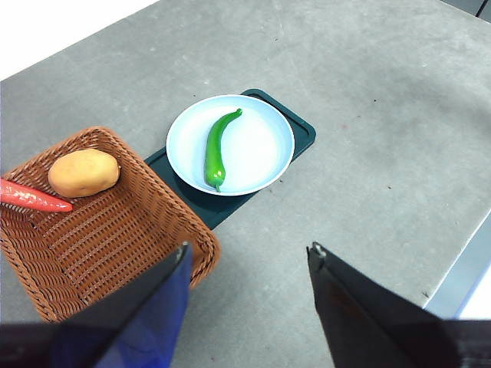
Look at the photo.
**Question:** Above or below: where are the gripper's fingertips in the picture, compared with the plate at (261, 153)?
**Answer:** below

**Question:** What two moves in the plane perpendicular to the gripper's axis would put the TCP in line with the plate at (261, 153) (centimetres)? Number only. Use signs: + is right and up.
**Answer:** (1.6, -8.1)

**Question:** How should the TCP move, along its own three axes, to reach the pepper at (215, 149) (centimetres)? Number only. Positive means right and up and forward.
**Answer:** (-5.6, -6.9, 41.8)

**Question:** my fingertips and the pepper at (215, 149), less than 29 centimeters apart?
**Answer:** no

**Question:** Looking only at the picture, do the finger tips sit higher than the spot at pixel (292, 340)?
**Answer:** yes

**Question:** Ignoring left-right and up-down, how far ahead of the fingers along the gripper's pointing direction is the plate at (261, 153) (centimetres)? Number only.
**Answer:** 43.8

